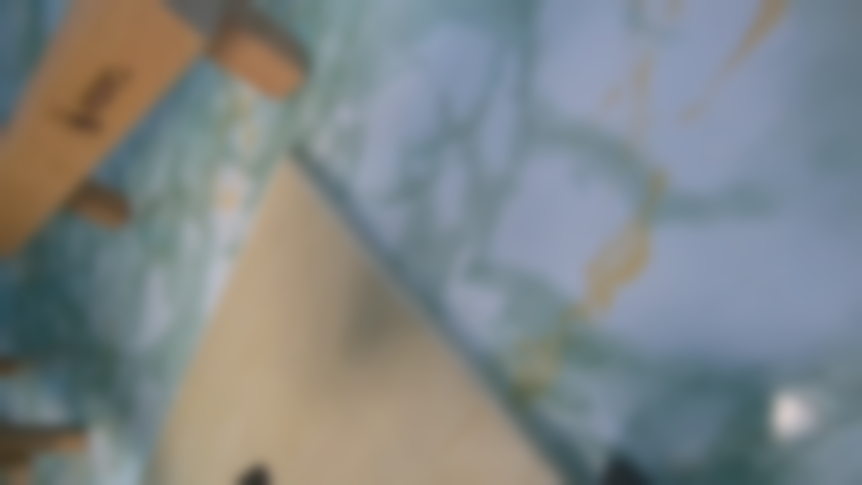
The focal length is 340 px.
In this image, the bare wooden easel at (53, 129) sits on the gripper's left.
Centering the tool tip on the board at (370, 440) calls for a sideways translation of 2.3cm left.
